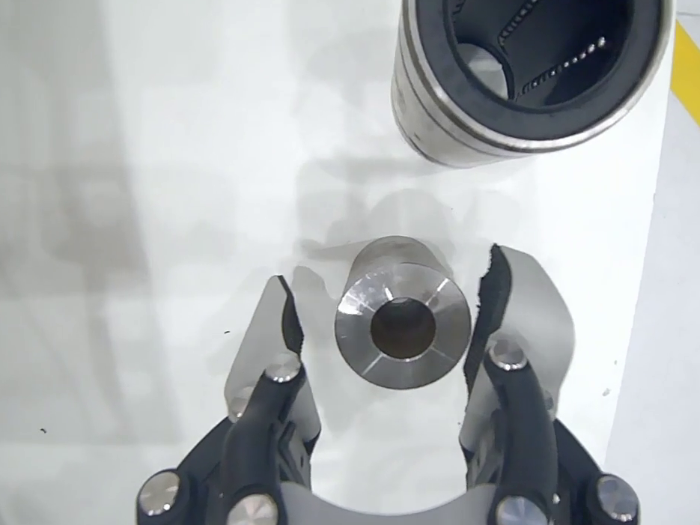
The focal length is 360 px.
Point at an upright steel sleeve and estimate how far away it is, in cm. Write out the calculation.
Pixel: (403, 332)
Edges: (343, 356), (449, 277)
Size in pixels = √((449 - 343)² + (356 - 277)²) = 132 px
Actual size ≈ 3.6 cm
Distance from the camera = focal length · actual size / size in pixels = 360 · 3.6 / 132 = 9.8 cm
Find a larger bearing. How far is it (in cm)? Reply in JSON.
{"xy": [531, 30], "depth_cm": 9.3}
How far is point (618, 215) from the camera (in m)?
0.139
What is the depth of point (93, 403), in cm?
15.3
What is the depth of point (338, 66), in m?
0.123
